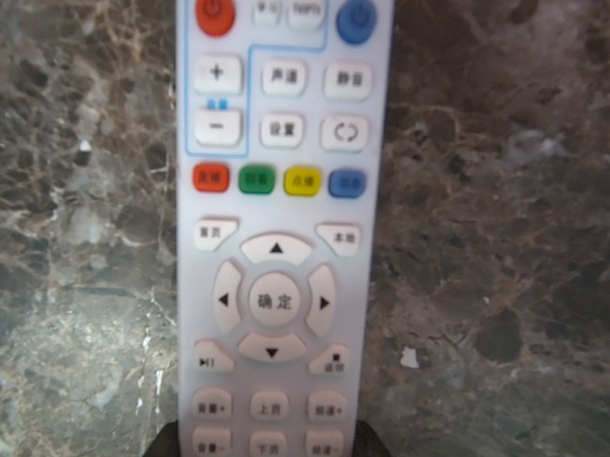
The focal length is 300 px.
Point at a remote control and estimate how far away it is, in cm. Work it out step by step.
Pixel: (282, 52)
Endpoints: (178, 256), (371, 256)
Size in the image = 371 - 178 = 193 px
Physical size: about 4.7 cm
Distance = focal length * physical size / size in the image = 300 * 4.7 / 193 = 7.3 cm
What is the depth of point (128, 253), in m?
0.092
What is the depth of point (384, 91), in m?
0.069
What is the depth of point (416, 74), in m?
0.084
